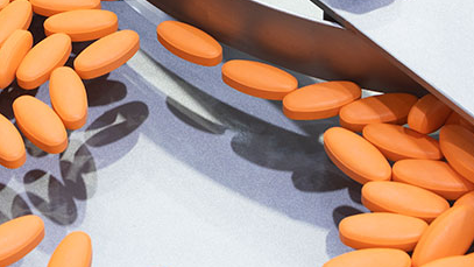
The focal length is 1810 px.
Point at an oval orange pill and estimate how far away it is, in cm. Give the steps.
Location: (403, 199)
Edges: (360, 192), (447, 208)
Size in the image = sqrt((447 - 360)**2 + (208 - 192)**2) = 88 px
Real size ~ 1.8 cm
Distance from the camera = focal length * real size / size in the image = 1810 * 1.8 / 88 = 37.0 cm
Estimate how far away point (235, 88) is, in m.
0.389
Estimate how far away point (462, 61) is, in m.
0.365
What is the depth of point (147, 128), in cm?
39.5
